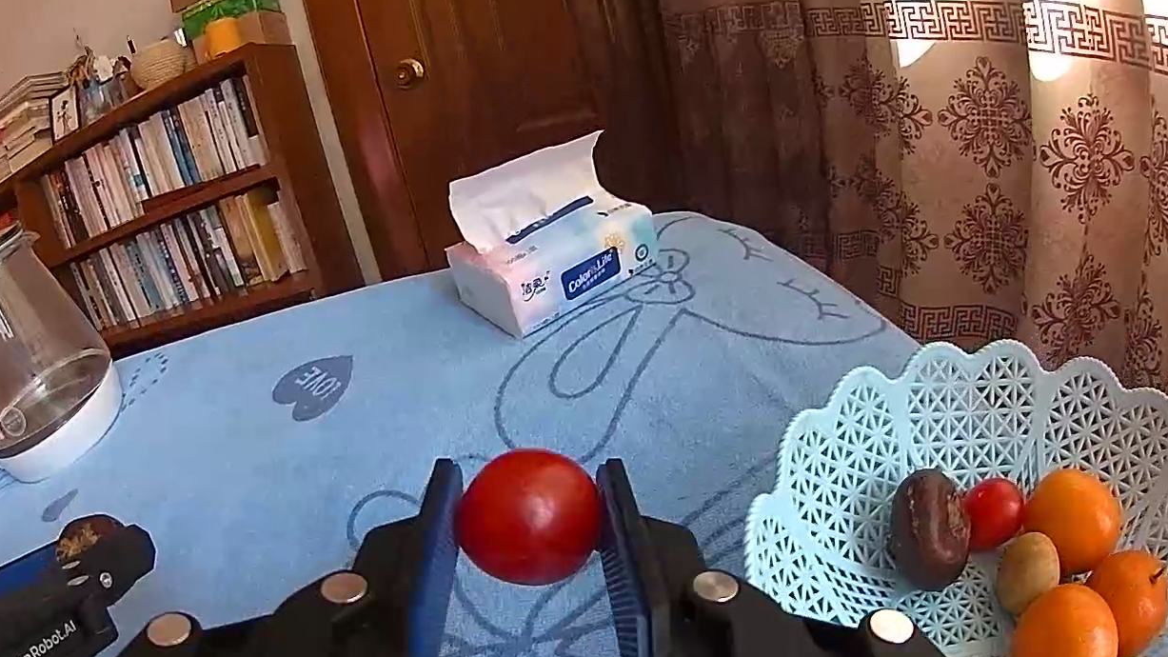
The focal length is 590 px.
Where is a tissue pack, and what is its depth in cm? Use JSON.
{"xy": [548, 238], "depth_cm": 38.3}
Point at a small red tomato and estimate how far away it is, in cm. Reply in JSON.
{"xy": [993, 505], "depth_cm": 15.5}
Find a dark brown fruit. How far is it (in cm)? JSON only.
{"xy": [929, 526], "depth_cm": 14.7}
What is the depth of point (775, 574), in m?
0.14
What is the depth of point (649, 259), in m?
0.42
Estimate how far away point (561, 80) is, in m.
1.26
